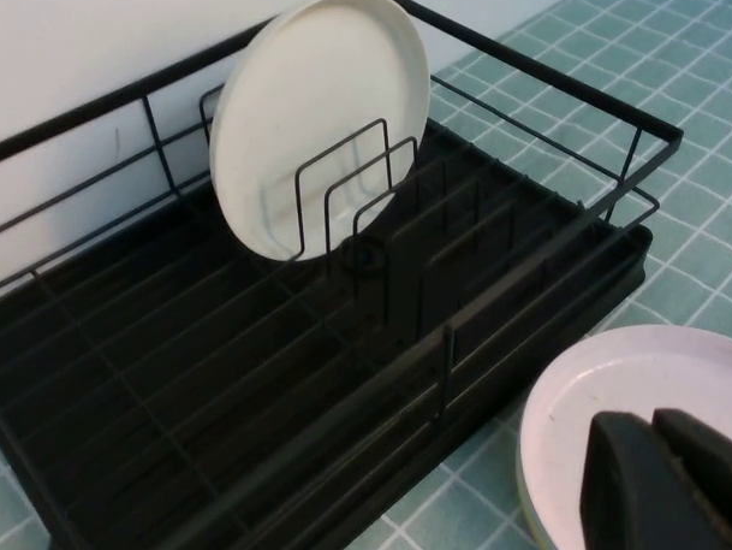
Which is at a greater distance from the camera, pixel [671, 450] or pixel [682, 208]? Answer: pixel [682, 208]
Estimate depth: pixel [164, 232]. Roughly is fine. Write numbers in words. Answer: sixty-two centimetres
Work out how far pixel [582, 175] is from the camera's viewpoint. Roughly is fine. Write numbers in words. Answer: sixty-seven centimetres
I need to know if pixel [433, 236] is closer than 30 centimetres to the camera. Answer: no
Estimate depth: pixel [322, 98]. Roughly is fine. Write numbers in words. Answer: fifty-one centimetres
